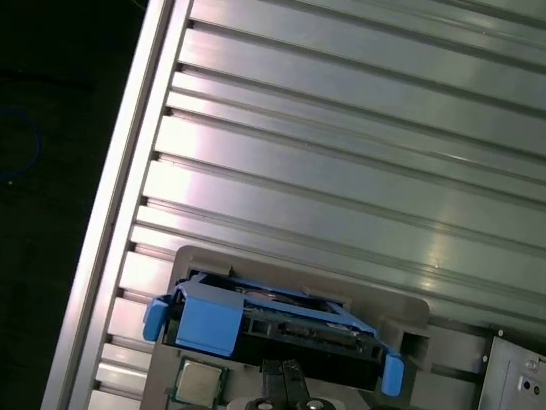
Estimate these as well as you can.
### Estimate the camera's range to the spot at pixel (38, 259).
~1120 mm.

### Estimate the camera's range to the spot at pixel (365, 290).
~332 mm.

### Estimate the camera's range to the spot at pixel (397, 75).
~353 mm.

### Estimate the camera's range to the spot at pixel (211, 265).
~313 mm.

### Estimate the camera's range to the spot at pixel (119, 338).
~326 mm.

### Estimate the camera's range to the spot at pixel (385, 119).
~349 mm.

